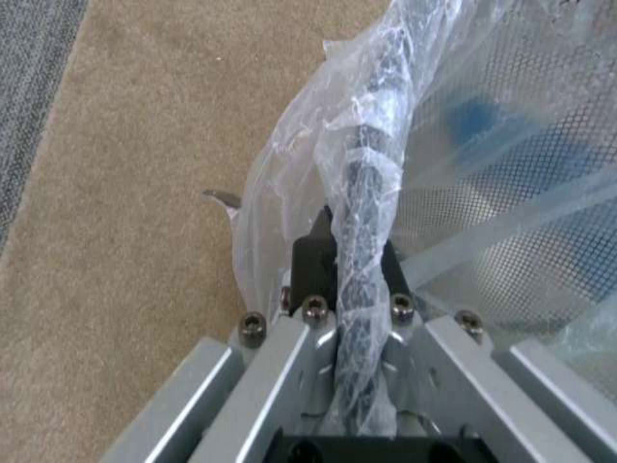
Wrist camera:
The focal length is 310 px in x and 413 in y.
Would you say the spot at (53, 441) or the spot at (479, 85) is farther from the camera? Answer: the spot at (53, 441)
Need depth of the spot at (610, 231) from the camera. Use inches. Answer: about 7.7 in
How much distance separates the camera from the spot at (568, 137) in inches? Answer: about 8.0 in
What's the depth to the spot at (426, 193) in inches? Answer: about 10.8 in
